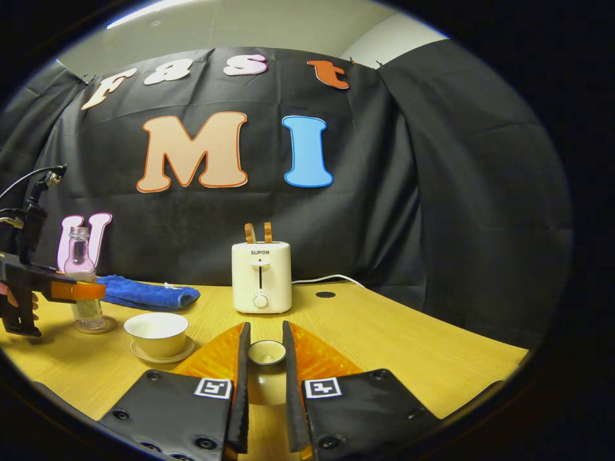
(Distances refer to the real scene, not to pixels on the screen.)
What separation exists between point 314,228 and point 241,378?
651 millimetres

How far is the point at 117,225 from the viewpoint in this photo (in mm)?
529

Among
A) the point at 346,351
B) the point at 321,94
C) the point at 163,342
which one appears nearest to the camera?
the point at 163,342

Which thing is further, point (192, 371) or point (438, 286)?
point (438, 286)

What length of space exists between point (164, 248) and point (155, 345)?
21.56 inches

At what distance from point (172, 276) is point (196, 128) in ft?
2.054

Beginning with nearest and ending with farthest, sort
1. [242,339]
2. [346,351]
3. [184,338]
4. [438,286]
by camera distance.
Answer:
[242,339] → [184,338] → [346,351] → [438,286]

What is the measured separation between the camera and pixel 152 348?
0.534 ft

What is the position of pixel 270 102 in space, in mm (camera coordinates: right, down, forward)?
(-115, -573, 652)

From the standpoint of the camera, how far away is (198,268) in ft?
2.090

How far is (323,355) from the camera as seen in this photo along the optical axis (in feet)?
0.320

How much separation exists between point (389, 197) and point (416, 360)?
665 millimetres

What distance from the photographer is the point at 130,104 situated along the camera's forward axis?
463 millimetres

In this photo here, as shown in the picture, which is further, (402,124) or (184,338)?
(402,124)

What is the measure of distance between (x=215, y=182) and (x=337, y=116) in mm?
587

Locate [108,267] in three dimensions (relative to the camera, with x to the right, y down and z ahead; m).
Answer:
(-0.784, 0.171, 0.520)

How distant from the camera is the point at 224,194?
632mm

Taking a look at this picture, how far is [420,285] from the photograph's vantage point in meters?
0.721

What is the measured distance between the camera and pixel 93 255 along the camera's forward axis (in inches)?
18.01

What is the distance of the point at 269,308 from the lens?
0.421m

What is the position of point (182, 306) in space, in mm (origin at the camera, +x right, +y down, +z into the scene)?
(-290, 209, 393)

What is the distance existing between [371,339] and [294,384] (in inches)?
11.61

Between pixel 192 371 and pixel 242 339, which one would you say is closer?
pixel 192 371
